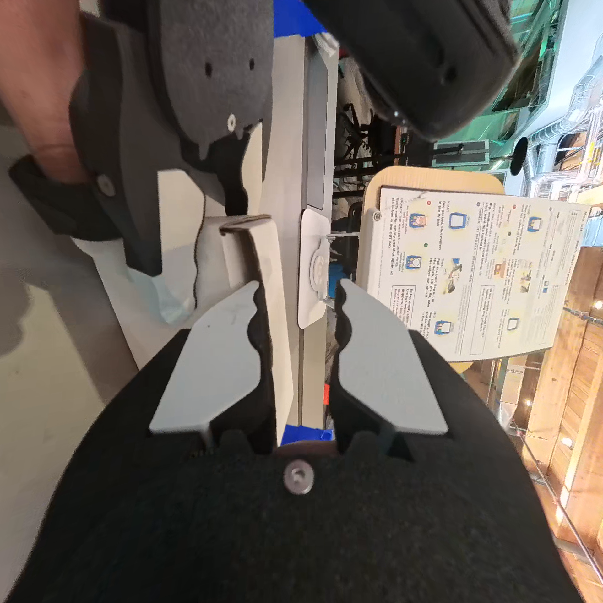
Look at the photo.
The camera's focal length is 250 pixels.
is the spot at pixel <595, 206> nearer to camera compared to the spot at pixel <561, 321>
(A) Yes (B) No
A
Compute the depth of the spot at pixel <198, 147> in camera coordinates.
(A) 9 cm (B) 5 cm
A
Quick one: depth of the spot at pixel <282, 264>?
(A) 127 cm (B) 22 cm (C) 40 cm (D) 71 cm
C
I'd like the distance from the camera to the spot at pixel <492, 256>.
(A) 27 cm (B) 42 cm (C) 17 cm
B
